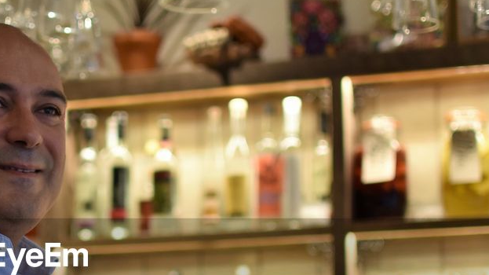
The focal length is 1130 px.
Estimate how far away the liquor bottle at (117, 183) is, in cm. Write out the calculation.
Opposite edges: (119, 111), (113, 238)
Actual size ≈ 38.8 cm
Apparent size = √((119 − 113)² + (238 − 111)²) = 127 px
Depth = focal length × actual size / apparent size = 1130 × 38.8 / 127 = 345.2 cm
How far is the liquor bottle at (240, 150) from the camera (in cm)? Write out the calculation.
Opposite edges: (238, 98), (238, 217)
Actual size ≈ 35.5 cm
Apparent size = 217 − 98 = 119 px
Depth = focal length × actual size / apparent size = 1130 × 35.5 / 119 = 337.1 cm
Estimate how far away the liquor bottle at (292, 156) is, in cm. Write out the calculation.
Opposite edges: (291, 95), (291, 218)
Actual size ≈ 35.6 cm
Apparent size = 218 − 95 = 123 px
Depth = focal length × actual size / apparent size = 1130 × 35.6 / 123 = 327.1 cm
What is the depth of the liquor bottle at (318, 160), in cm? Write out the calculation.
Opposite edges: (320, 107), (320, 202)
Actual size ≈ 27.6 cm
Apparent size = 202 − 107 = 95 px
Depth = focal length × actual size / apparent size = 1130 × 27.6 / 95 = 328.3 cm
